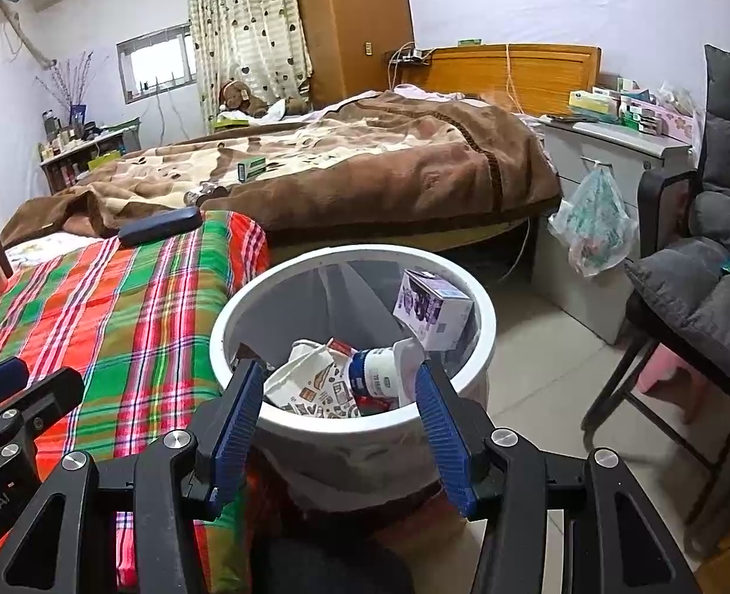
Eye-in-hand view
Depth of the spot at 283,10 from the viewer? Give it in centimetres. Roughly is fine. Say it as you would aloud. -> Two hundred nine centimetres
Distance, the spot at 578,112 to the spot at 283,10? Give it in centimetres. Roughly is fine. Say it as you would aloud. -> Two hundred forty-one centimetres
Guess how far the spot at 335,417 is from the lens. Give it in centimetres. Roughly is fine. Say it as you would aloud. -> Thirty-one centimetres
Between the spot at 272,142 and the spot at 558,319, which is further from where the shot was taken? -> The spot at 272,142
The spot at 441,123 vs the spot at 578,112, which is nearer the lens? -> The spot at 578,112
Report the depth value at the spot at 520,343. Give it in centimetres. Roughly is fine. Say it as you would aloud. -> Ninety-five centimetres
